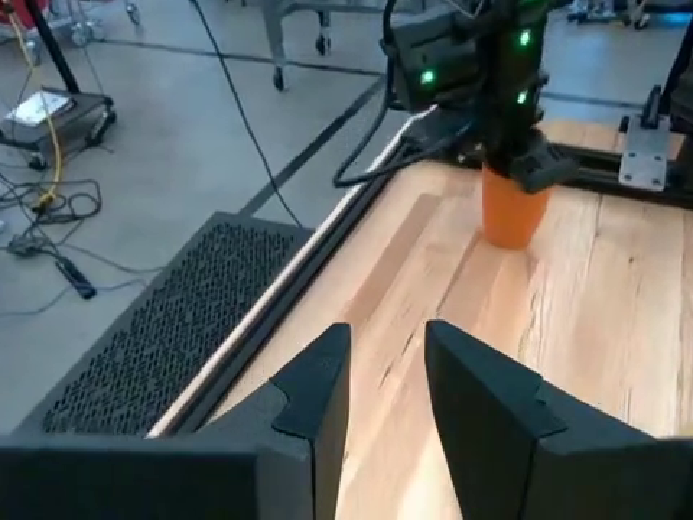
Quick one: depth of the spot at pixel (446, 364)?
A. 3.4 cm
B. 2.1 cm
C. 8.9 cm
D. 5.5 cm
C
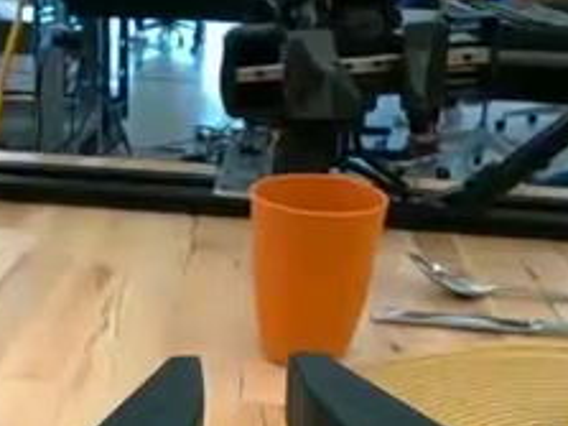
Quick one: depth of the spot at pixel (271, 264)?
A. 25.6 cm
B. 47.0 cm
B
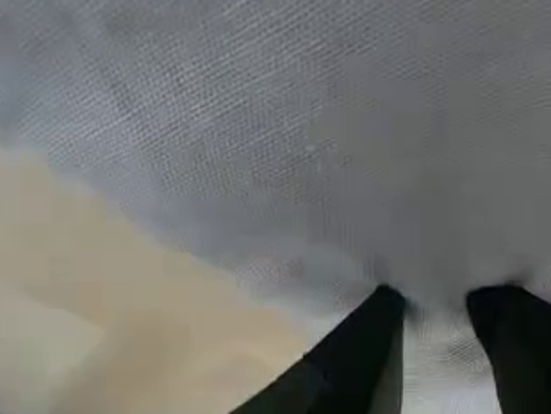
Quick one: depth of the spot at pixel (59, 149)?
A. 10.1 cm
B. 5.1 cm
A
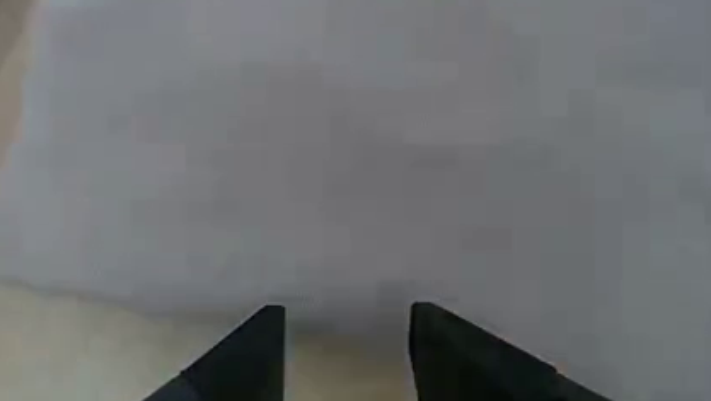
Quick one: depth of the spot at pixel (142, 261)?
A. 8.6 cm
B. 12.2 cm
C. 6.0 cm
B
